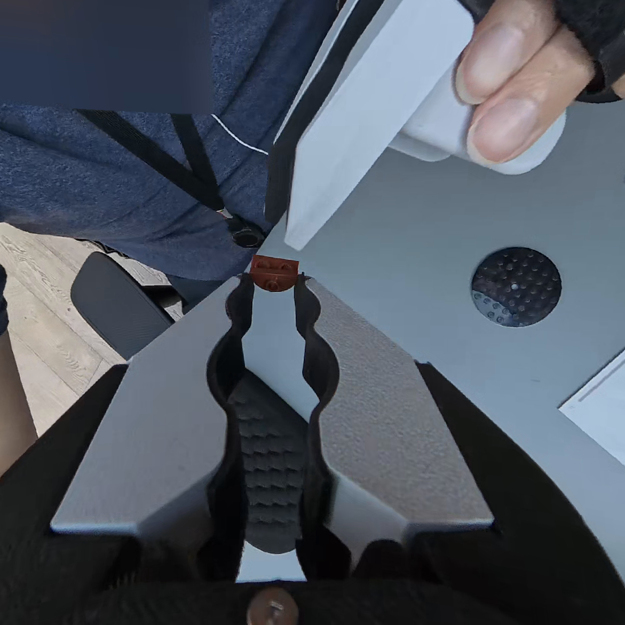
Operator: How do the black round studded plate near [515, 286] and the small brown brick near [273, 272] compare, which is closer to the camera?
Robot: Should be the small brown brick.
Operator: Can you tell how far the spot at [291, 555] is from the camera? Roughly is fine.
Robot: It's 0.41 meters away.
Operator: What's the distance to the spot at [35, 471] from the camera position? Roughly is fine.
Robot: Depth: 0.07 meters.
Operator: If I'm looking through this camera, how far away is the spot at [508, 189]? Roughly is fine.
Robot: It's 0.37 meters away.
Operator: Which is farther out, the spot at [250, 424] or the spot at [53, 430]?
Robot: The spot at [250, 424] is farther.
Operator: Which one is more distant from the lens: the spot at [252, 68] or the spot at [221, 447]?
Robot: I think the spot at [252, 68].
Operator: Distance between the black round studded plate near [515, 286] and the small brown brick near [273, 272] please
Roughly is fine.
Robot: The distance is about 0.28 meters.
